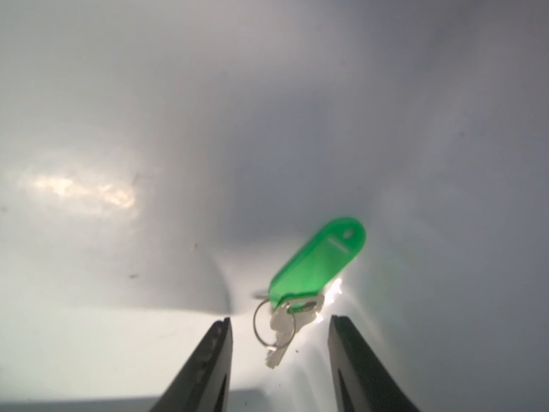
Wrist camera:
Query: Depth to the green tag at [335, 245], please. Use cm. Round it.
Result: 10
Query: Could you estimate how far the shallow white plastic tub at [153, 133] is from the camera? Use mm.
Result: 60
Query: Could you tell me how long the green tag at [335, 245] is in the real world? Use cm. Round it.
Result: 5
